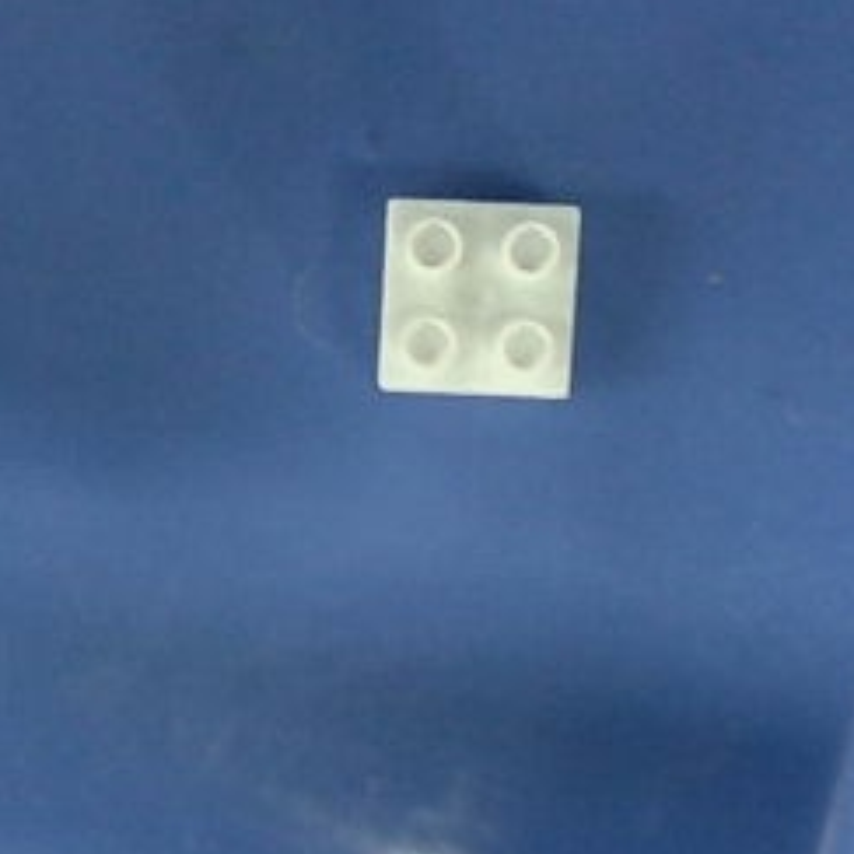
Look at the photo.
(1) Can I get the width of the white block at [477, 271]? (in centimeters)
Solution: 3.2 centimetres
(2) what is distance of the white block at [477, 271] to the camera
(in centimeters)
Solution: 27.1 centimetres
